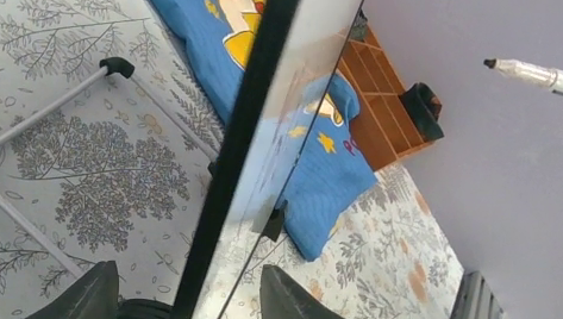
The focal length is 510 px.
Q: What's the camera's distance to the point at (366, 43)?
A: Somewhere near 785 mm.
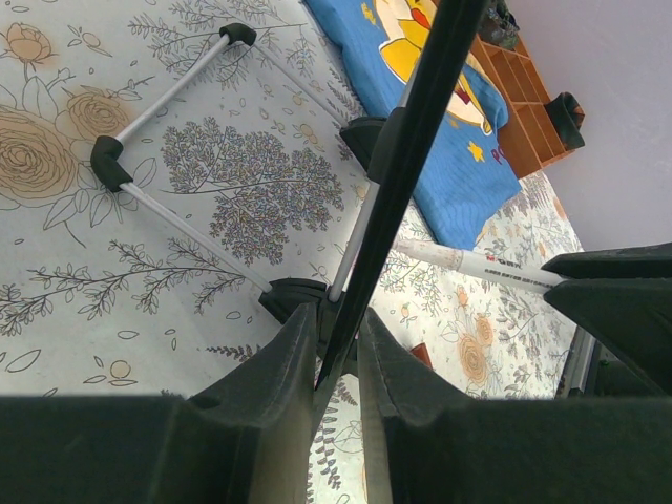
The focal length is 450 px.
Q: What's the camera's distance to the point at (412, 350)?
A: Somewhere near 310 mm.
